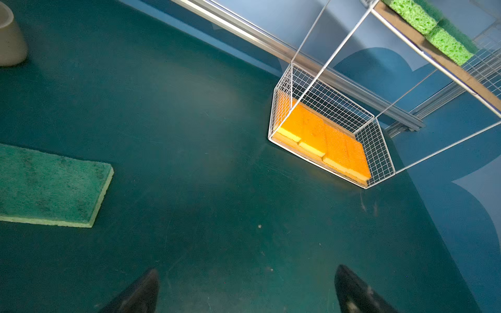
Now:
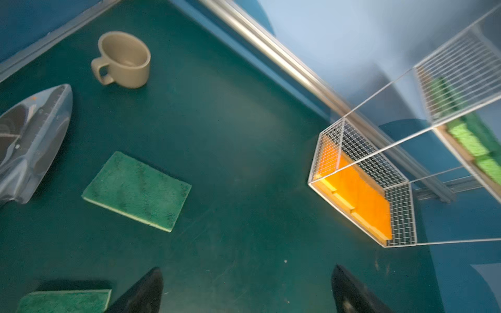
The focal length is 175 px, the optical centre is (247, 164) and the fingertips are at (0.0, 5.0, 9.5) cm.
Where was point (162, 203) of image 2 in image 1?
[68, 192]
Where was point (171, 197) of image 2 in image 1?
[81, 182]
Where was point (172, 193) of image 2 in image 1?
[82, 178]
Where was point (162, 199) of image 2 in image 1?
[67, 187]
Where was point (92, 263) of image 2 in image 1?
out of view
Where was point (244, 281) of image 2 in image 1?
[210, 261]
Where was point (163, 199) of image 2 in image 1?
[68, 188]
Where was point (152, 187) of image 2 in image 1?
[48, 175]
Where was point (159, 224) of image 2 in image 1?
[66, 219]
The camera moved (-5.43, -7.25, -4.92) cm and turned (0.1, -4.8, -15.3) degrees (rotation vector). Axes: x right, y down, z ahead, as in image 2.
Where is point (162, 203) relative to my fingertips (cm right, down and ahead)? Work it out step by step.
Match in image 1: (68, 192)
Lens distortion: small
Corrected for the turn = (68, 192) rotated by (-0.1, 4.8, 15.3) degrees = (95, 147)
Parallax in x = 95 - 162 = -67 px
Pixels from centre = 95 - 247 = -152 px
Depth = (focal length × move right - pixels from centre × move ahead) / parallax = (175 × (-5.43) - (-152) × (-4.92)) / (-67) = (-950.25 - 747.84) / (-67) = -1698.09 / (-67) = 25.3 cm
Right of the camera ≈ -12.3 cm
Down from the camera ≈ 5.3 cm
From the fingertips = (right, down, depth) - fingertips = (-12.3, 5.3, 25.3) - (0.0, 5.0, 9.5) = (-12.3, 0.3, 15.8) cm
Would closing now pinch that exact spot? no
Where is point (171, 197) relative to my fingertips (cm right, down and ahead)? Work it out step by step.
Match in image 1: (81, 182)
Lens distortion: small
Corrected for the turn = (81, 182) rotated by (-0.1, 4.8, 15.3) degrees = (108, 142)
Parallax in x = 108 - 171 = -63 px
Pixels from centre = 108 - 247 = -139 px
Depth = (focal length × move right - pixels from centre × move ahead) / parallax = (175 × (-5.43) - (-139) × (-4.92)) / (-63) = (-950.25 - 683.88) / (-63) = -1634.13 / (-63) = 25.9 cm
Right of the camera ≈ -11.2 cm
Down from the camera ≈ 4.6 cm
From the fingertips = (right, down, depth) - fingertips = (-11.2, 4.6, 25.9) - (0.0, 5.0, 9.5) = (-11.2, -0.4, 16.4) cm
Would closing now pinch that exact spot? no
